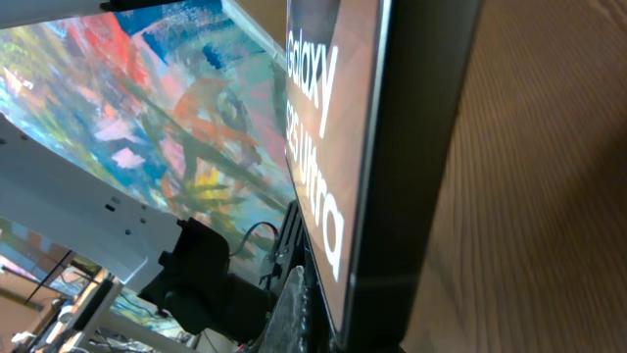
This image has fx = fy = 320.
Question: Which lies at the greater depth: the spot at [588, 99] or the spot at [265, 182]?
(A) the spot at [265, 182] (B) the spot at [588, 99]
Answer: A

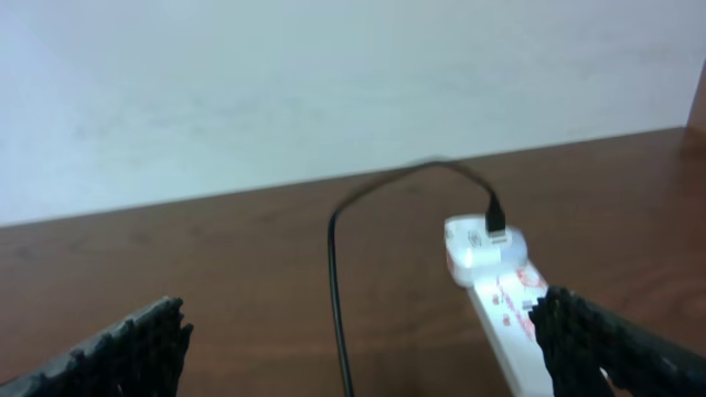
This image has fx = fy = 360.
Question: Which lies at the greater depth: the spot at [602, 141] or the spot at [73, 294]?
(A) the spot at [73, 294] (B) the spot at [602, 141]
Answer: B

